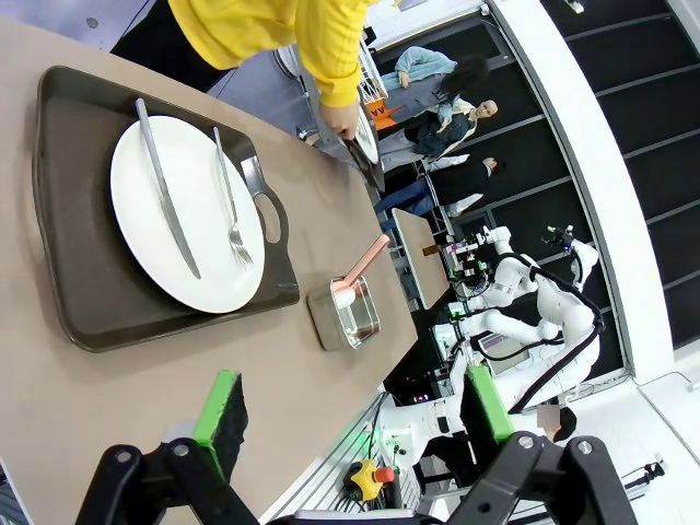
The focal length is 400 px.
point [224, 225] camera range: 0.50 meters
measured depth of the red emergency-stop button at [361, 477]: 0.83 meters
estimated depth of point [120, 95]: 0.37 meters
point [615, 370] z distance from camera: 3.94 meters
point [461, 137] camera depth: 3.22 meters
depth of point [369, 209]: 1.24 meters
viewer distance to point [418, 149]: 3.40 meters
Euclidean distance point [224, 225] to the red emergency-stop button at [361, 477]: 0.65 meters
